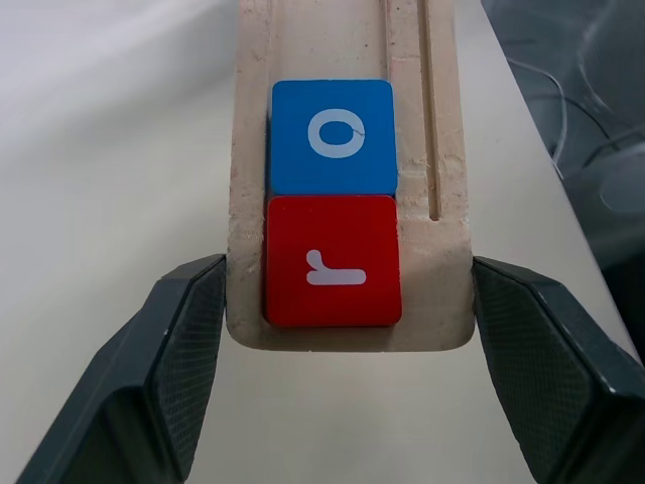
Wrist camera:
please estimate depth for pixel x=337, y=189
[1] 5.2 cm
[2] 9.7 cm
[2] 9.7 cm
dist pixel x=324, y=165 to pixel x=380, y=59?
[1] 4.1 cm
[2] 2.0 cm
[1] 4.1 cm
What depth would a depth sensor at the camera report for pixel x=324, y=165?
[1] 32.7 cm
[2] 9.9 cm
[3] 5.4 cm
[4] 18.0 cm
[2] 9.9 cm
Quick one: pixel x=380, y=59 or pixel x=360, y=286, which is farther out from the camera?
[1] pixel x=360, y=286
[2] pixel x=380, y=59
[2] pixel x=380, y=59
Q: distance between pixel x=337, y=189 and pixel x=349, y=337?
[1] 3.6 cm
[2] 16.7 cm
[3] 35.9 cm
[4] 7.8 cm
[1] 3.6 cm
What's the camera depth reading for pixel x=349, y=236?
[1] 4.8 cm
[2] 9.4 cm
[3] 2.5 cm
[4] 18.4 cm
[2] 9.4 cm
